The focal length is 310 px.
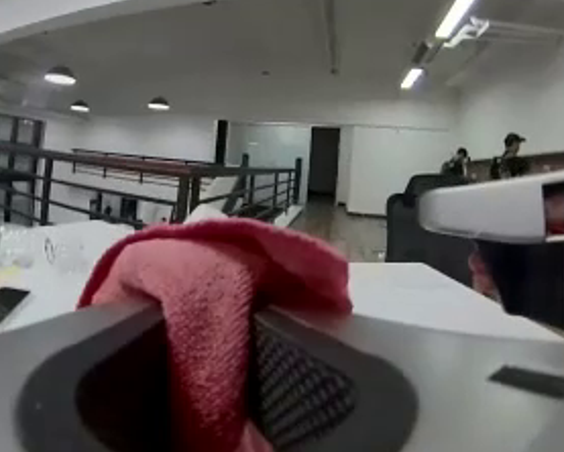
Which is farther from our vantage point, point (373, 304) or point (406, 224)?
point (406, 224)

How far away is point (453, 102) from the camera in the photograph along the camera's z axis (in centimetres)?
492.2

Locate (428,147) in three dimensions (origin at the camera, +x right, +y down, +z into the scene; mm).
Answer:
(2548, -1212, 5130)

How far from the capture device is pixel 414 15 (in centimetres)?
363.6

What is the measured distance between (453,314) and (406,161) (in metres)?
5.00

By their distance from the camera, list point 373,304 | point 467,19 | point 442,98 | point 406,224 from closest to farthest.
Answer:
point 373,304, point 406,224, point 467,19, point 442,98

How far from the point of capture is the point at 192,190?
5.990 ft

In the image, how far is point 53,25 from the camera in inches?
68.06

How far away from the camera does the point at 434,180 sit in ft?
5.12

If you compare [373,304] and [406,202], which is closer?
[373,304]

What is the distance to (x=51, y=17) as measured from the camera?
5.267 ft

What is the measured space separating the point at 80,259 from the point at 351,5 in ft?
14.44

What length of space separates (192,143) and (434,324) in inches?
190.75

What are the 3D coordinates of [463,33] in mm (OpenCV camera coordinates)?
(2251, -2033, 2998)

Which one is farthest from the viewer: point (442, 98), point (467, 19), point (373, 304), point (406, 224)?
point (442, 98)

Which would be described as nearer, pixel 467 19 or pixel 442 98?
pixel 467 19

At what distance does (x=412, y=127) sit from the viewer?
512.9cm

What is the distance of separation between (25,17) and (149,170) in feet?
6.74

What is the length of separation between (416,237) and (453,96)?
15.131 ft

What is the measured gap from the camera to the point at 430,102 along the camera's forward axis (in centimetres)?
499.1

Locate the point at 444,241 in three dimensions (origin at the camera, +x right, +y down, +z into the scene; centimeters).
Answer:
(78.2, 10.1, 150.0)

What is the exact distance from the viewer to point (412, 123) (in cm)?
511.6

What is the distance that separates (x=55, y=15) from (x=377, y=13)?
406.5cm
